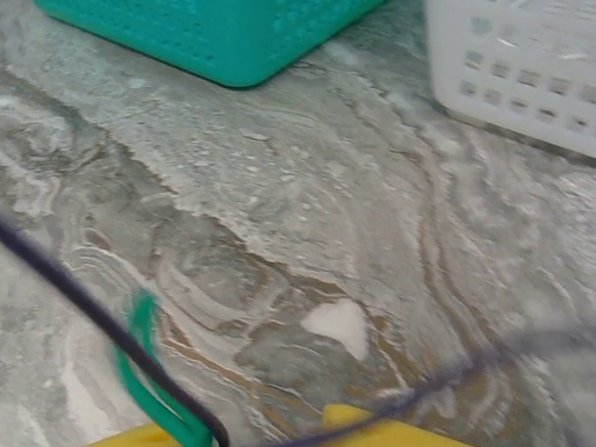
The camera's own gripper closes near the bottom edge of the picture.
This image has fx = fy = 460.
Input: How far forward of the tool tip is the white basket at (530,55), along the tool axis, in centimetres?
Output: 10.2
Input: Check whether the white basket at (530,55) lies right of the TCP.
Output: yes
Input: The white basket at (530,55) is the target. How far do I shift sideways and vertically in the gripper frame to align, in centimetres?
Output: right 9.4 and up 7.0
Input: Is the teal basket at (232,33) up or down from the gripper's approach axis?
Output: up
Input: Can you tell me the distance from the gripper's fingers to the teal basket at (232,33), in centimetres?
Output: 17.2
